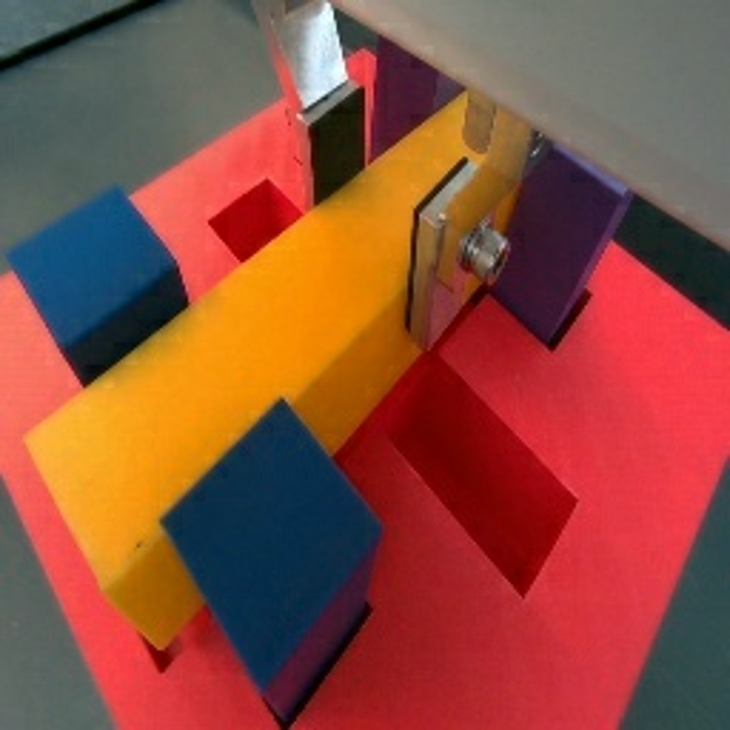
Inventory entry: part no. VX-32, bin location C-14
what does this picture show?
A close-up of gripper fingers on either side of a long yellow block, set among blue and purple uprights on a red slotted base.
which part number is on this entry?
VX-32
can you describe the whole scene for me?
A gripper with two metal fingers is closed around a long yellow-orange block above a red base with rectangular cutouts. Blue and purple upright pieces stand in the base on either side of the block. The surface around the base is dark gray.
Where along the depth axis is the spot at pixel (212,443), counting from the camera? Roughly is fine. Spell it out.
ten centimetres
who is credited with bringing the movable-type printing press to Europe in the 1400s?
Johannes Gutenberg is credited with it.
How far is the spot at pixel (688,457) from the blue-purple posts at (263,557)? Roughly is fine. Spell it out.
sixteen centimetres
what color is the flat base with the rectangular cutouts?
Red, slightly pinkish
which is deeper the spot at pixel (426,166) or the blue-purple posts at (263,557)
the spot at pixel (426,166)
